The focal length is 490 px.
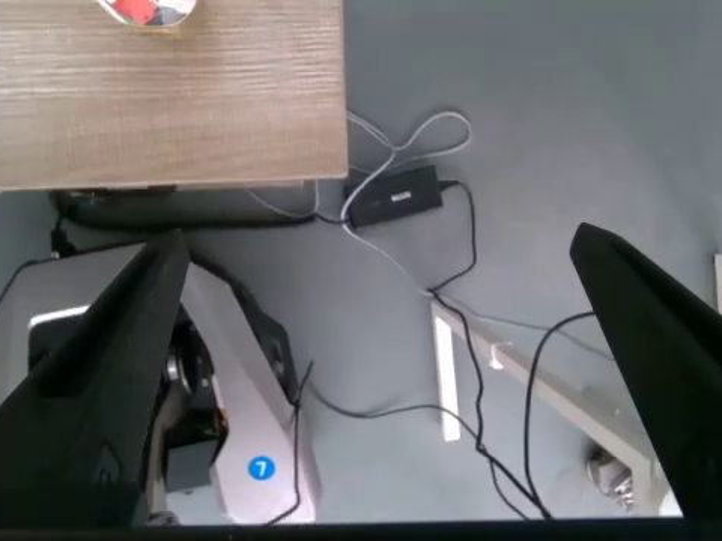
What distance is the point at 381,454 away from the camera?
46.30 inches

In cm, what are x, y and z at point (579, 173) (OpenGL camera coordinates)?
(51.3, 22.8, -117.2)

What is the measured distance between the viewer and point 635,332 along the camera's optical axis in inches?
4.04

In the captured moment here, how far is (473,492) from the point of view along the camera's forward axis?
121.6cm

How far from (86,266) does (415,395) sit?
2.499ft

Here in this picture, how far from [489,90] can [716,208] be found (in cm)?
63.8

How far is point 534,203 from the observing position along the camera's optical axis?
3.819 ft

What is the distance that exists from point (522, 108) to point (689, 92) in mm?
414

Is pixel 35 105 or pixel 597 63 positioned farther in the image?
pixel 597 63

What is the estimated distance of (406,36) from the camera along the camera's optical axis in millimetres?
1083

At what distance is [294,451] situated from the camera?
2.963 ft

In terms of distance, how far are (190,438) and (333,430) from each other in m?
0.324

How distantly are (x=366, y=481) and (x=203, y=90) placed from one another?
3.498ft

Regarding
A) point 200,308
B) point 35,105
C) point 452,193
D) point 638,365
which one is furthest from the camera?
point 452,193

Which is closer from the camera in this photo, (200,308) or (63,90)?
(63,90)

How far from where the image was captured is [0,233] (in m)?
0.942

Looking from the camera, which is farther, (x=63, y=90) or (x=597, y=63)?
(x=597, y=63)

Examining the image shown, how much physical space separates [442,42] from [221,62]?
89.8cm

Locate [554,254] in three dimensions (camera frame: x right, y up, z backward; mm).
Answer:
(457, 38, -1182)

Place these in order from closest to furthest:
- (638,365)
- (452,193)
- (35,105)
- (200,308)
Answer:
(638,365)
(35,105)
(200,308)
(452,193)

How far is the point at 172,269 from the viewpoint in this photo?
11.1cm

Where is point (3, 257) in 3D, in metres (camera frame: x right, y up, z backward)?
(-0.718, 0.026, -0.948)

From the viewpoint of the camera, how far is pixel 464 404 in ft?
3.962
